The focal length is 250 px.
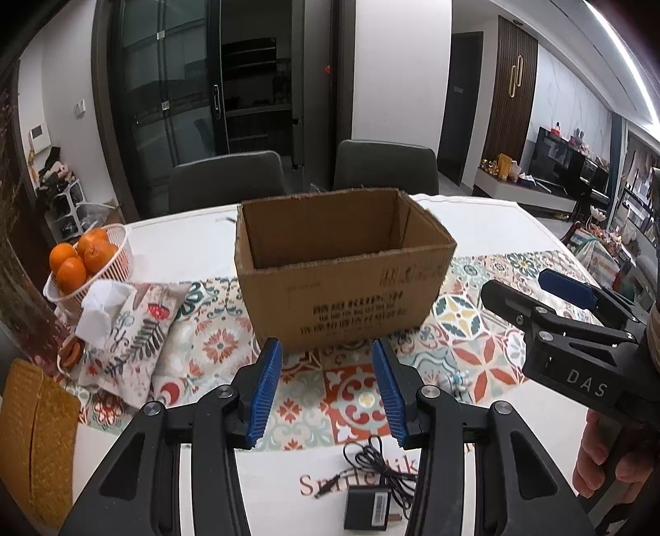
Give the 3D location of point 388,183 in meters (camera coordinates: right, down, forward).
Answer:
(0.213, -0.336, 0.814)

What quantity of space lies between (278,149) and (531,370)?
345.3cm

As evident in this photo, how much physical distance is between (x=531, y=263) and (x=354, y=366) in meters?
0.520

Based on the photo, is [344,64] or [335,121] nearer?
[344,64]

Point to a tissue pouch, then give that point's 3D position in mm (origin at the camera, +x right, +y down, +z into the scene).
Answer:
[123,325], at (-279, 62, 261)

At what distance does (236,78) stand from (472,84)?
2.899m

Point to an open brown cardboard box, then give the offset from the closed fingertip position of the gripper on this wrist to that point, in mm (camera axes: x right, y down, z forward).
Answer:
[342, 271], offset (14, -43, 103)

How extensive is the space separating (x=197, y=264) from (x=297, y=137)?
1.367m

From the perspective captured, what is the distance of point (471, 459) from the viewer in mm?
208

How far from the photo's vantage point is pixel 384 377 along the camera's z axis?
8.9 cm

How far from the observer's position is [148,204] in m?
1.427

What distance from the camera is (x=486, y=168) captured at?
214.5 cm

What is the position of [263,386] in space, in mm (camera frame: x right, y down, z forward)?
(-22, 36, 80)

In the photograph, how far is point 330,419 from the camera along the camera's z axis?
10.24 inches

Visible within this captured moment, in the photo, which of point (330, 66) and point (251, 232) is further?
point (330, 66)

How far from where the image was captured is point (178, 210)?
65.7 centimetres

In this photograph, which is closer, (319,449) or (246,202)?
(319,449)

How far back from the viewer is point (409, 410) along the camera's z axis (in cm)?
6.5

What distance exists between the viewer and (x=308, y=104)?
4.258 feet
